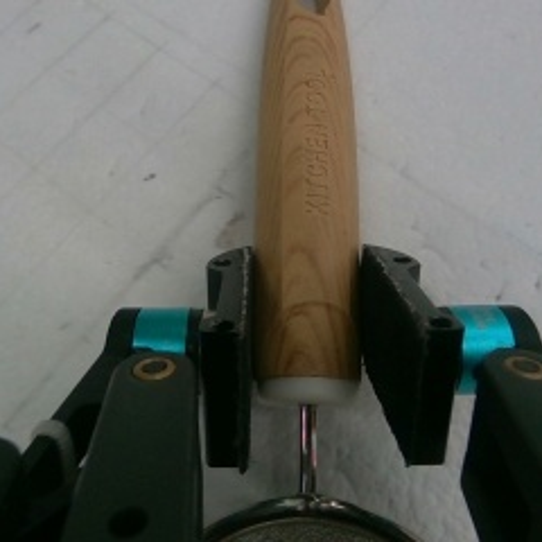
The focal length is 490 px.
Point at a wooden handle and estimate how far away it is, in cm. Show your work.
Position in the image: (306, 247)
Endpoints: (258, 202), (355, 202)
Span in the image = 355 − 258 = 97 px
True span ≈ 1.9 cm
Distance = focal length × true span ÷ span in the image = 490 × 1.9 ÷ 97 = 9.6 cm
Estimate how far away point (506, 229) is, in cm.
11.9
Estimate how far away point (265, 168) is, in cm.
9.9
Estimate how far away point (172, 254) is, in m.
0.115
